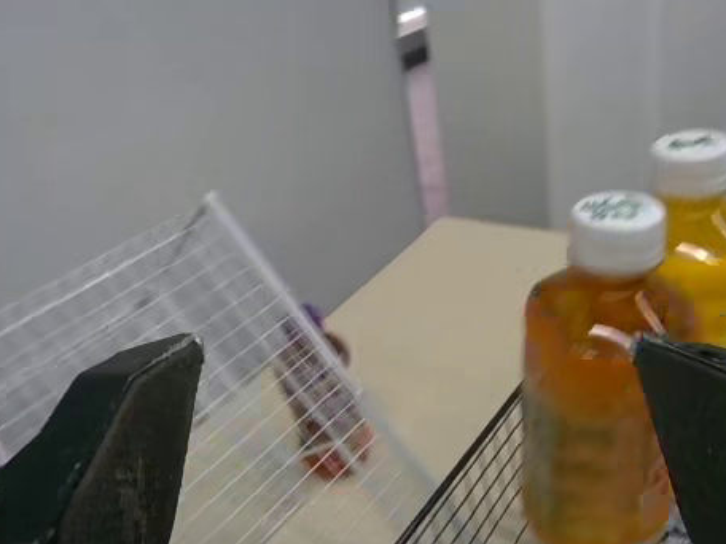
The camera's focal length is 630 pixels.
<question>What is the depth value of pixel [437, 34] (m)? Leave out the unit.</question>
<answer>0.914</answer>
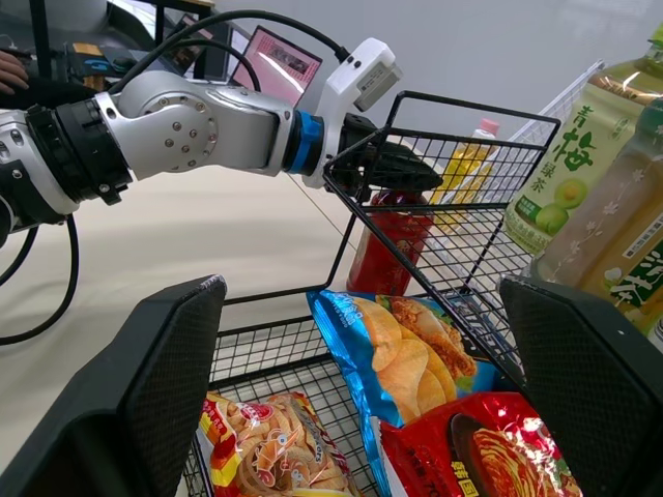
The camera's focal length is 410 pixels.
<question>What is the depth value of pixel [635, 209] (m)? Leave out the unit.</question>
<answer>0.166</answer>
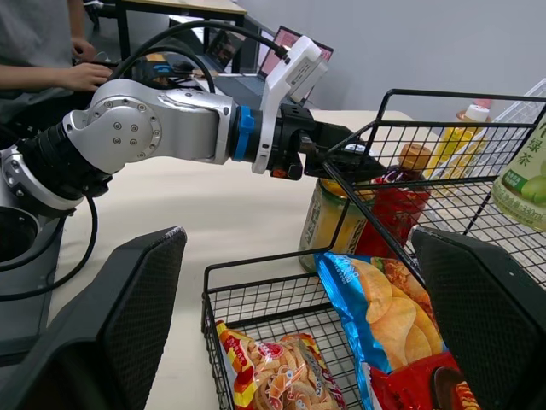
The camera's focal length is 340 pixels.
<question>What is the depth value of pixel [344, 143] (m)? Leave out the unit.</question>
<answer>0.222</answer>
